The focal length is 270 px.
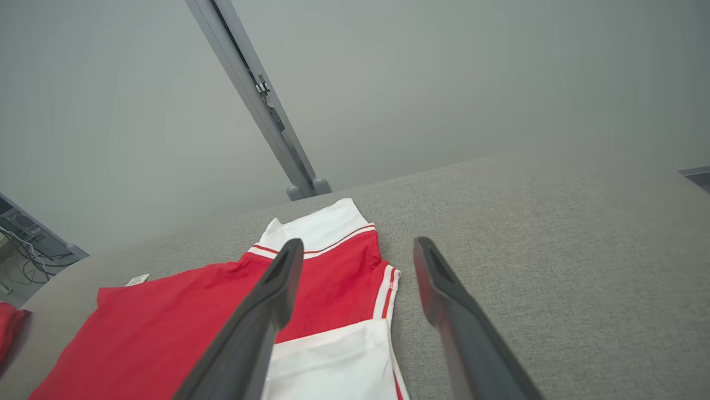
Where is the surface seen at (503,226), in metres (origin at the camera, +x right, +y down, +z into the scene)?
(0.145, 0.006, 0.265)

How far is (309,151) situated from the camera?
2.175 ft

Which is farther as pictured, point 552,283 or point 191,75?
point 191,75

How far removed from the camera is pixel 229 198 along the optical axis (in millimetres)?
765

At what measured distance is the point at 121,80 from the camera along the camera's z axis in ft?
1.86

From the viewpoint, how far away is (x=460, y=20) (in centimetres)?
45.9

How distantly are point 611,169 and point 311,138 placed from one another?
1.755ft

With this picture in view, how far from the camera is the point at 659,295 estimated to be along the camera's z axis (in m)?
0.18

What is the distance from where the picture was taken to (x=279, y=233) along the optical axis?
34.7cm

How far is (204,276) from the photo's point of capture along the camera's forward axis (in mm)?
320

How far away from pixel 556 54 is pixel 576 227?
0.41m

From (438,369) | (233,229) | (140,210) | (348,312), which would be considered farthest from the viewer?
(140,210)

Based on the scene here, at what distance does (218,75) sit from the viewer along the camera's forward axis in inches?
21.67

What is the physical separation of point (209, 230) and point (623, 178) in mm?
549

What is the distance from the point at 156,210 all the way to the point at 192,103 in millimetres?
404

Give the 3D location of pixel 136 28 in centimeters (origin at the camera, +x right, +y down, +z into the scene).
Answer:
(-41.6, -36.8, 50.0)

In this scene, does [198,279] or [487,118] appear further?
[487,118]

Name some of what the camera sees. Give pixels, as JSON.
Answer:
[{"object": "computer case", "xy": [19, 221]}]
